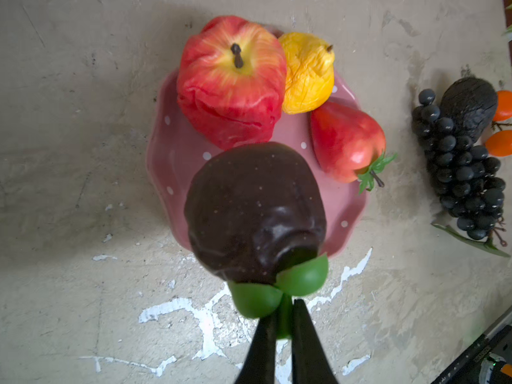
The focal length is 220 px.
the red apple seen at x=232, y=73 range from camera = 0.12 meters
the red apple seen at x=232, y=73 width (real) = 0.06 meters
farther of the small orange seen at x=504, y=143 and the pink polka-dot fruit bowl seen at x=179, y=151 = the small orange
